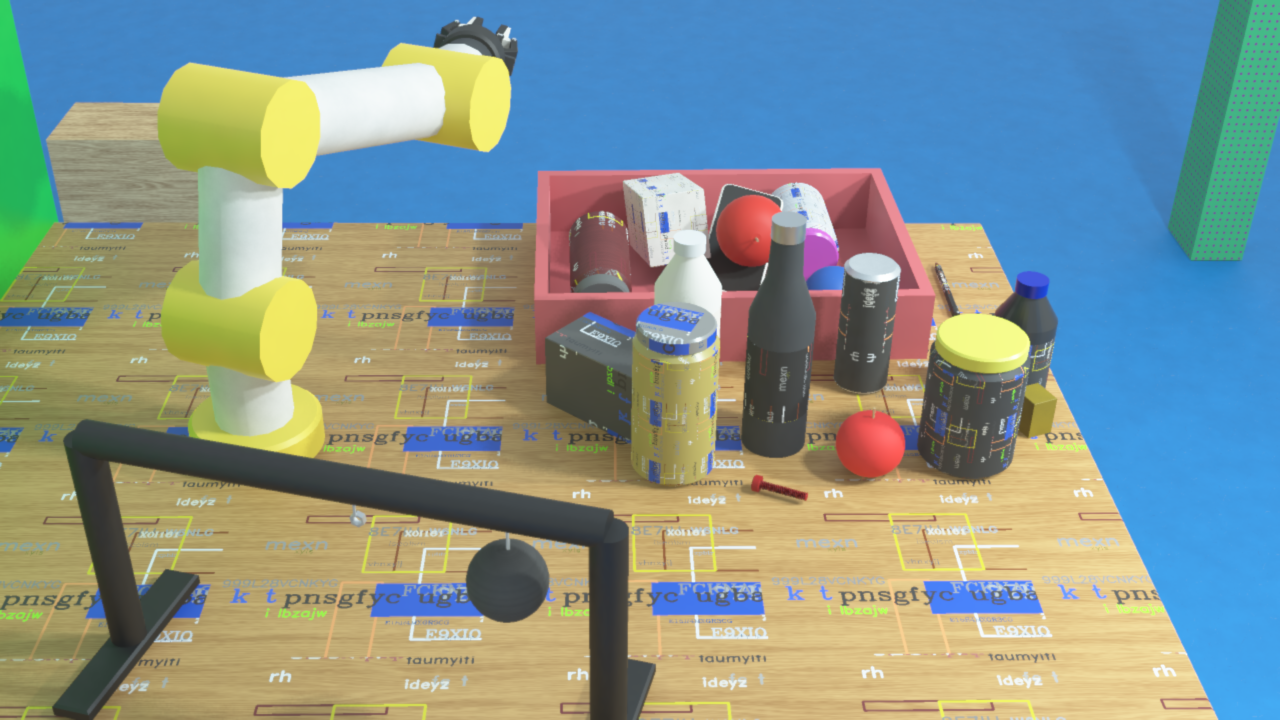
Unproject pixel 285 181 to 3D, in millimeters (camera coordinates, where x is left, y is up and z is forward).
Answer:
(296, 149, 1225)

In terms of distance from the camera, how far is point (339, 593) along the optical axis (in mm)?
1192

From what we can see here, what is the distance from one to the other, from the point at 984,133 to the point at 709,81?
0.75 metres

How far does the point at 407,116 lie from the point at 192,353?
28.8 centimetres

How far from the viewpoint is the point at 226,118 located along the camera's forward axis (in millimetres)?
1187

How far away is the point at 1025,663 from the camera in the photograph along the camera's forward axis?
113.4 cm

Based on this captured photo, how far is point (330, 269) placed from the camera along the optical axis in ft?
5.42

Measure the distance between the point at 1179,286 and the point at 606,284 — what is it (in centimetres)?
193.8

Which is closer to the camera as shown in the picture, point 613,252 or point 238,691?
point 238,691

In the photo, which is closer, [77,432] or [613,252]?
[77,432]

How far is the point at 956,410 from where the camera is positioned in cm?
129.5

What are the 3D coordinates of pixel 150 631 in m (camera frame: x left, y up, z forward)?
(0.378, -0.210, 1.135)

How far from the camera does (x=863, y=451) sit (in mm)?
1301

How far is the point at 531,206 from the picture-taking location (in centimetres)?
330.4

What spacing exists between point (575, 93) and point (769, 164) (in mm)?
645

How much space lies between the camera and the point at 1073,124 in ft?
12.27
